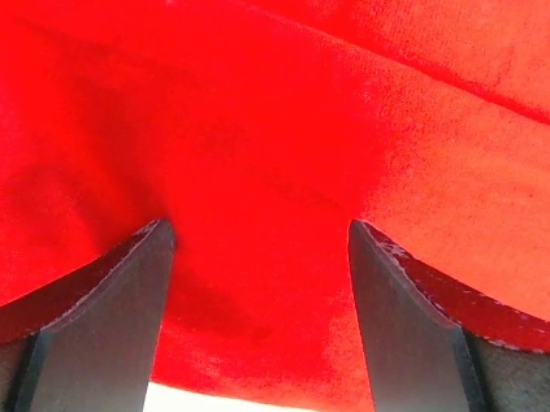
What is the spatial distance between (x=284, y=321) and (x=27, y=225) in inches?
3.28

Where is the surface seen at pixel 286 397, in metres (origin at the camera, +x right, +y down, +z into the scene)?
(0.004, 0.062, 0.171)

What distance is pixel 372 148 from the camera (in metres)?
0.150

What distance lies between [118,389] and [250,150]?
0.237 feet

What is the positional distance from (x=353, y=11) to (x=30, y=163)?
0.329 ft

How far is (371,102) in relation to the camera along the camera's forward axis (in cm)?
14.4

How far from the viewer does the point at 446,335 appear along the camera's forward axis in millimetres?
72

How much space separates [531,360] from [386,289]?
0.184ft

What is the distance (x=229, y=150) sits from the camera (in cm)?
14.5

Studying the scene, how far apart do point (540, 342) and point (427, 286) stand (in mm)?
30

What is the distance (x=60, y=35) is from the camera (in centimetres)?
12.9

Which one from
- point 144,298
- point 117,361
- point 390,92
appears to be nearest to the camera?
point 117,361

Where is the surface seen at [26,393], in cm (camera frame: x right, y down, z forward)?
(-3.0, 2.3, 6.2)

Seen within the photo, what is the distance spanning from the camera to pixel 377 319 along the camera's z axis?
11.5cm

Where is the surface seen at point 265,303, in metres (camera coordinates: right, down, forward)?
(-0.003, 0.031, 0.164)

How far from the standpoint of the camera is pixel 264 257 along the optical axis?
158 mm

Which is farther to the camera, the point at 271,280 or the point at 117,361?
the point at 271,280

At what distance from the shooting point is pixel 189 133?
141mm

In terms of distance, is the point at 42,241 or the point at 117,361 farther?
the point at 42,241

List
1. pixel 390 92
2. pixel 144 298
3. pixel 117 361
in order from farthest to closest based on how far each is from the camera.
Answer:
pixel 390 92
pixel 144 298
pixel 117 361

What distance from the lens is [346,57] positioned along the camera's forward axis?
14.0 centimetres
